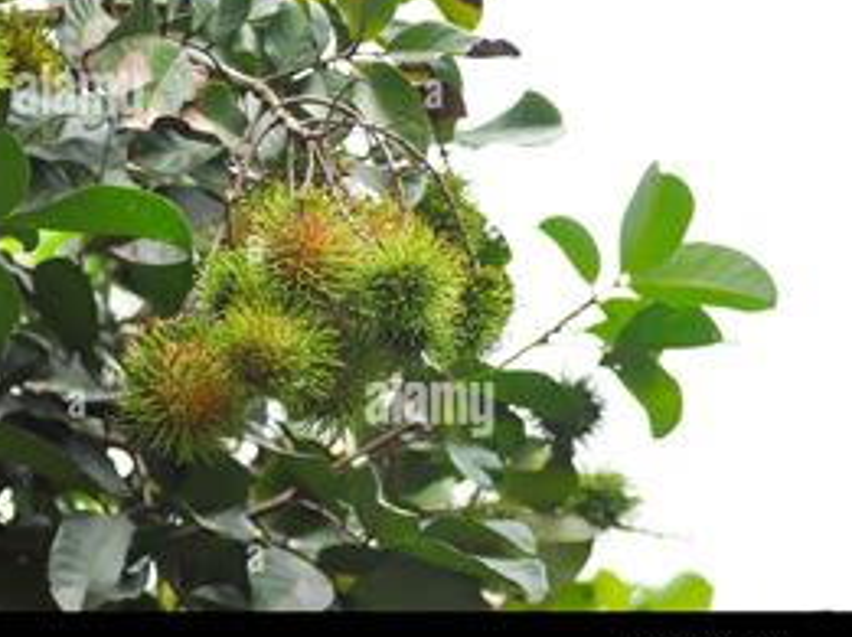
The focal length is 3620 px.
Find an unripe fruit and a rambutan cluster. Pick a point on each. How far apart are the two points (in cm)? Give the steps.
Unripe fruit: at (181, 393), depth ~ 148.9 cm
Rambutan cluster: at (318, 315), depth ~ 148.4 cm
Gap in the image plane ~ 6.5 cm
Depth gap = 148.9 - 148.4 = 0.5 cm
Straight-line distance = sqrt(gap in the image plane**2 + depth gap**2) = sqrt(6.5**2 + 0.5**2) = 6.5 cm
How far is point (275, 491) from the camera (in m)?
1.767
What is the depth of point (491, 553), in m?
1.703
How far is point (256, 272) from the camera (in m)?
1.474
